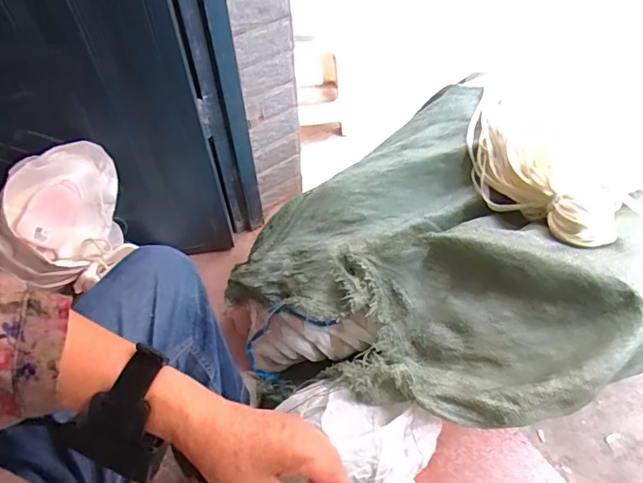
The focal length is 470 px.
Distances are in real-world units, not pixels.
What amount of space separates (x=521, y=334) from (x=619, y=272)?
0.490 ft

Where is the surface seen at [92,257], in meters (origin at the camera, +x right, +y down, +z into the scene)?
(-0.397, 0.027, 0.823)

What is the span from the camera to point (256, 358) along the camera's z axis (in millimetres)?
872

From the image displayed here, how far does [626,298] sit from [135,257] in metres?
0.613

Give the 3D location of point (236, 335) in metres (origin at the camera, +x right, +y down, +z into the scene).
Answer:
(-0.167, 0.186, 0.937)

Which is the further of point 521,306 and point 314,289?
point 314,289

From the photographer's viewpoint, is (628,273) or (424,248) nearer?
(628,273)

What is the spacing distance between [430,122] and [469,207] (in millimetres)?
202

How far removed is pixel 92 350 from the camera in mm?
305

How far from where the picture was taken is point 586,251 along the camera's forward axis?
667 millimetres

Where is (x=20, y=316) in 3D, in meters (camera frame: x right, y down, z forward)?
(-0.184, 0.046, 0.291)

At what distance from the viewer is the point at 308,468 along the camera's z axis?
31.7 cm

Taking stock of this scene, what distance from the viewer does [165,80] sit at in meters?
0.738

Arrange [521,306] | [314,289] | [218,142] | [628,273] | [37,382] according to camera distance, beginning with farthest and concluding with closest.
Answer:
[218,142]
[314,289]
[521,306]
[628,273]
[37,382]

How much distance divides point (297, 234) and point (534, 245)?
38.4cm

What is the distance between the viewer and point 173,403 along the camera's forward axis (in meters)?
0.305

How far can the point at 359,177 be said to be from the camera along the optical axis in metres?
0.857

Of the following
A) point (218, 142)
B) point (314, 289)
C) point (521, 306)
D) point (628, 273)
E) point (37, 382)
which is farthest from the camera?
point (218, 142)

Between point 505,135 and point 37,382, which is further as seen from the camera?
point 505,135

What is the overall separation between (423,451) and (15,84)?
0.767 metres

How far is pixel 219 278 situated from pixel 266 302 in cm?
28.7

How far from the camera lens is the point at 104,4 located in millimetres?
627

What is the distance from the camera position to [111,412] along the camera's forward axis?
12.05 inches
